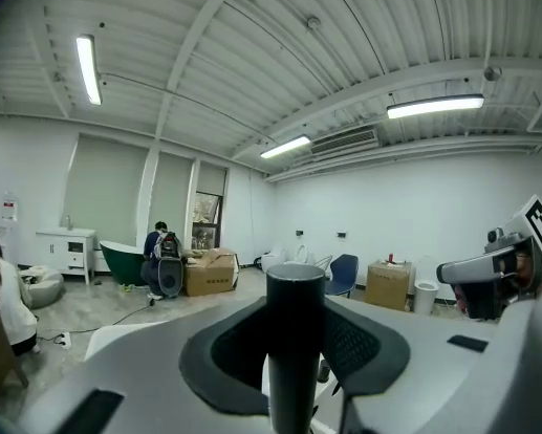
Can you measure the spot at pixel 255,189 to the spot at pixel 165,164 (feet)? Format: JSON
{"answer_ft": 7.4}

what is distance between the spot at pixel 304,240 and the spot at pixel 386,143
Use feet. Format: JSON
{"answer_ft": 9.0}

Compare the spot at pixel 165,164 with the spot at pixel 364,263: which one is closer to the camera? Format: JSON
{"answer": "spot at pixel 364,263"}

